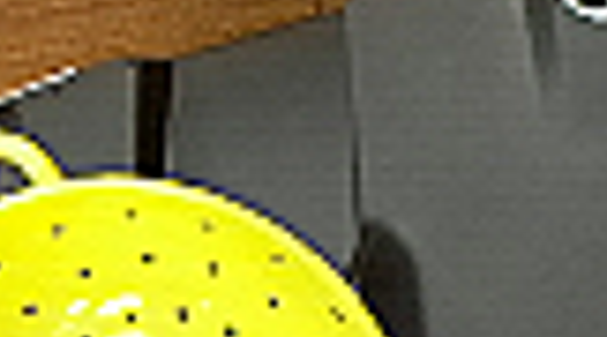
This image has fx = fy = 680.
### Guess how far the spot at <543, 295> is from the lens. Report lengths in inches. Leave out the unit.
15.2

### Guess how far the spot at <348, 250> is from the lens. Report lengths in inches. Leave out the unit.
18.5

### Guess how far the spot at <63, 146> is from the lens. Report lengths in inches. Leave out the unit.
23.5

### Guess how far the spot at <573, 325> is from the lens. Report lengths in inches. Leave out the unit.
14.8

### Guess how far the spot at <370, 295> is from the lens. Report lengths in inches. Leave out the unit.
16.7

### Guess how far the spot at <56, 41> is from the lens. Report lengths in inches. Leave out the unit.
35.9

